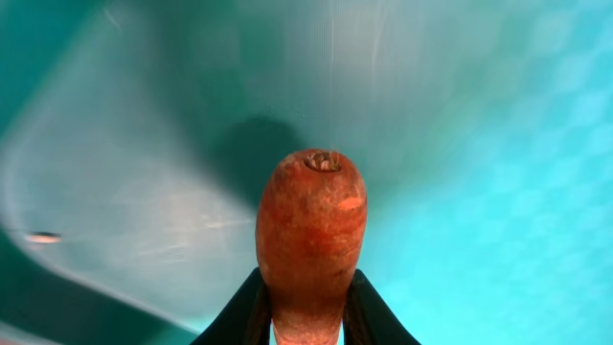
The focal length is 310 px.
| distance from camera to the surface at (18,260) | 9.4 cm. |
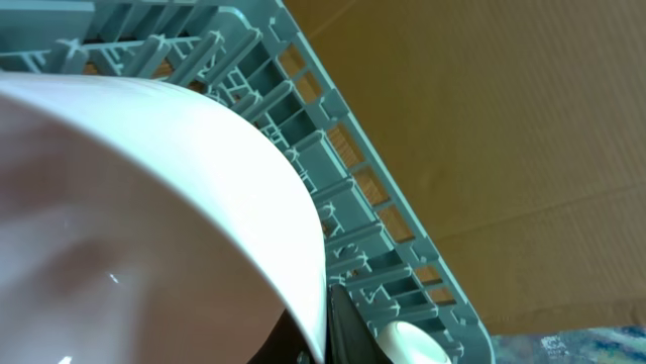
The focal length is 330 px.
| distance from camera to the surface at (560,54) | 37.2 cm. |
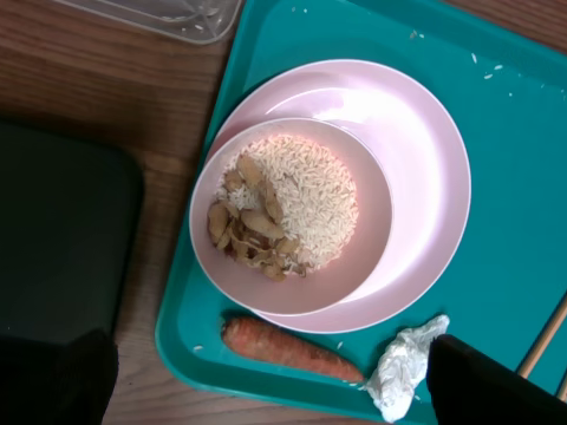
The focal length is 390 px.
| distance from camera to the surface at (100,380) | 8.6 cm. |
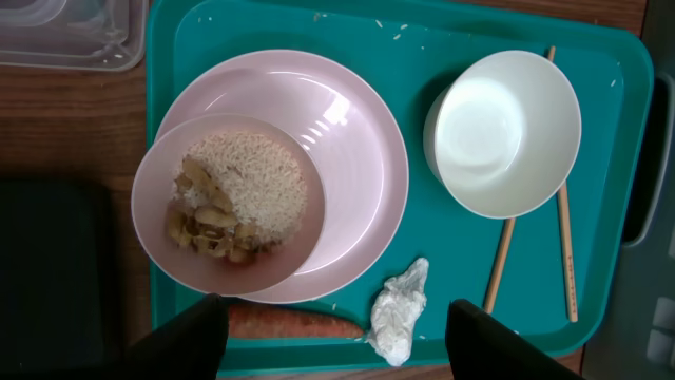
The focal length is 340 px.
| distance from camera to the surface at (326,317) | 28.8 cm. |
